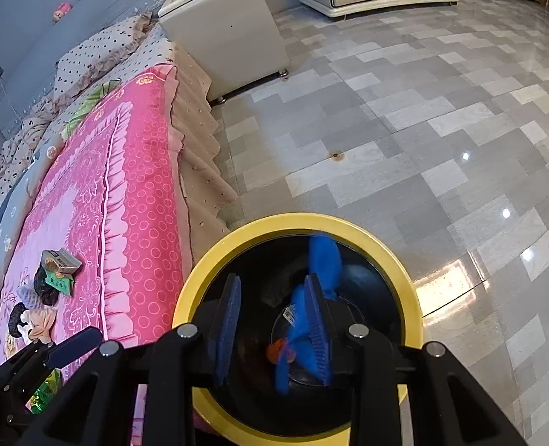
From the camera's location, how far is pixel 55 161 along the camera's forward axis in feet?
2.12

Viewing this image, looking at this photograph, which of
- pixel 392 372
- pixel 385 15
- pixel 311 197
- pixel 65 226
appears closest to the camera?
pixel 392 372

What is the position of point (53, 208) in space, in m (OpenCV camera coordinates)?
(-0.546, -0.029, 0.476)

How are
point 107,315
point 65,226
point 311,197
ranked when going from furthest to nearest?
point 311,197 → point 65,226 → point 107,315

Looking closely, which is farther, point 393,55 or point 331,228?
point 393,55

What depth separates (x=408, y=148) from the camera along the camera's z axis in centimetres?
81.0

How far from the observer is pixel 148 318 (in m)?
0.27

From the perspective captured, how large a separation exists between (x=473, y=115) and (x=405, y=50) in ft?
1.90

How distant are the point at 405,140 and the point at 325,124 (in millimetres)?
323

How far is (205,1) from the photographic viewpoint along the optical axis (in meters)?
0.77

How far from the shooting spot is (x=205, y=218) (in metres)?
0.52

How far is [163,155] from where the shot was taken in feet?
1.39

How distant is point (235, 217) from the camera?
0.90 metres

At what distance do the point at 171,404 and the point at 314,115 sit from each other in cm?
109.5

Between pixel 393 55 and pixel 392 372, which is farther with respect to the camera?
pixel 393 55

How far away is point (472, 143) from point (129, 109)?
109.7 centimetres

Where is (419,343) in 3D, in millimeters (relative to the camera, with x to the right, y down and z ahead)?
(136, 115, 201)

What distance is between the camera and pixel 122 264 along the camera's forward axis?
298 mm

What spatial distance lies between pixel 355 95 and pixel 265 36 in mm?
499

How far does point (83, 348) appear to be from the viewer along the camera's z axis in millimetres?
151

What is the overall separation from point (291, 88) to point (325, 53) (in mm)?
369

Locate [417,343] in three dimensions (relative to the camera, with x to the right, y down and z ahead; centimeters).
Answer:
(13.5, 11.5, 20.1)

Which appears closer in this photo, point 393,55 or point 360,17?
point 393,55
